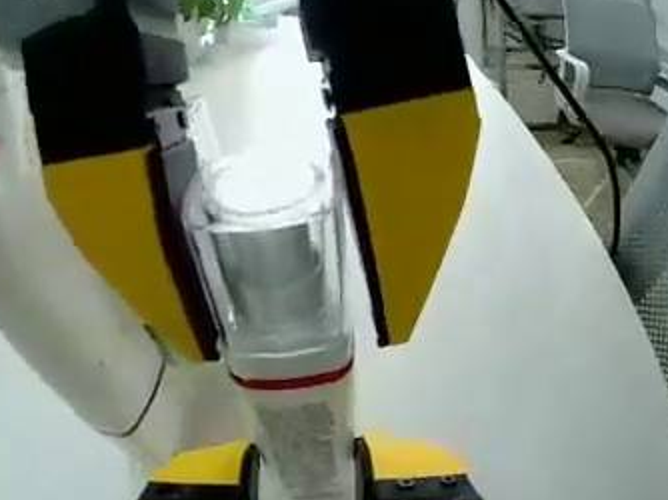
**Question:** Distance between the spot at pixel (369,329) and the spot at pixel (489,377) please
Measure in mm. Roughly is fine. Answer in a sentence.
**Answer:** The 3D distance between the spot at pixel (369,329) and the spot at pixel (489,377) comes to 62 mm.

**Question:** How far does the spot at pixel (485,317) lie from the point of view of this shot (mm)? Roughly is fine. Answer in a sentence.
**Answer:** The range from the camera to the spot at pixel (485,317) is 195 mm.

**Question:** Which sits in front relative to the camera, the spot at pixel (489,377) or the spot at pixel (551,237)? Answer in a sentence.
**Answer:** Between the spot at pixel (489,377) and the spot at pixel (551,237), the one that comes first in depth is the spot at pixel (489,377).

